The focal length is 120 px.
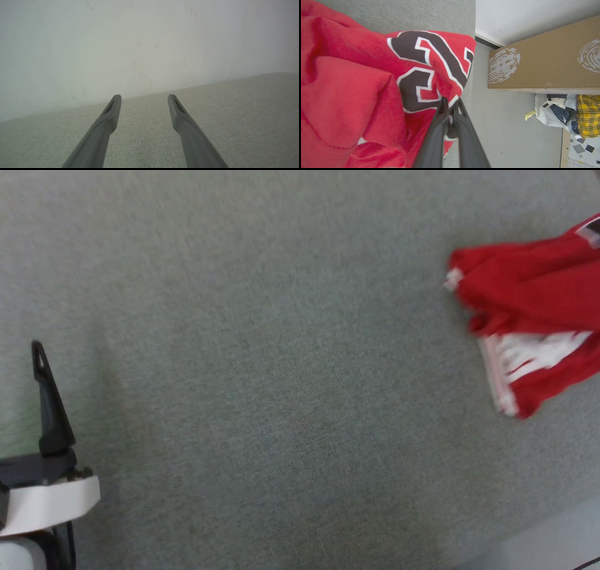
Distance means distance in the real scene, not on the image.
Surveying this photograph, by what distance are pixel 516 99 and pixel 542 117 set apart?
273mm

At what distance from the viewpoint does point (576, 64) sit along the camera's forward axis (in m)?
0.375

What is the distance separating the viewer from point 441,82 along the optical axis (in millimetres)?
97

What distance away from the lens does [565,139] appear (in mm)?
1035

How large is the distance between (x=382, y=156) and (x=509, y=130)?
80.7cm

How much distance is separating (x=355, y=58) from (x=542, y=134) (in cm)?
125.0

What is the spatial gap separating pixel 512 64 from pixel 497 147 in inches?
19.37

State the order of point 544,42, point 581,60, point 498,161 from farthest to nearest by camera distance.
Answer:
point 498,161 → point 544,42 → point 581,60

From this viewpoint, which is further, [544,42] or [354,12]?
[544,42]

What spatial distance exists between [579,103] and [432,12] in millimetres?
906

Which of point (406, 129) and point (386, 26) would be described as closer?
point (406, 129)

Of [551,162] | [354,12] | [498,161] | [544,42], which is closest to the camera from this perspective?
[354,12]

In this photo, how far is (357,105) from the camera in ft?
0.243

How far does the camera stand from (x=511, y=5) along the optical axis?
416 mm

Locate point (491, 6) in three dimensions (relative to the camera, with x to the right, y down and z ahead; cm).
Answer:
(15.3, -29.0, 43.2)

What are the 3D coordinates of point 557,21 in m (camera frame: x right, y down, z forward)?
(0.442, -0.258, 0.461)

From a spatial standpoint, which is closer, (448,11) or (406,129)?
(406,129)

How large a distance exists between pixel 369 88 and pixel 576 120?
40.08 inches

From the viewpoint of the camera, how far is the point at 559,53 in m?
0.420

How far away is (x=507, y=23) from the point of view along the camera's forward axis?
0.508 meters

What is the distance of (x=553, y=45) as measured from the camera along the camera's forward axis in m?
0.437

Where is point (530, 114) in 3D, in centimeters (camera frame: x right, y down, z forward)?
(57.6, 21.6, 83.3)

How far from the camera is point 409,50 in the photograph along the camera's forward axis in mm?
91
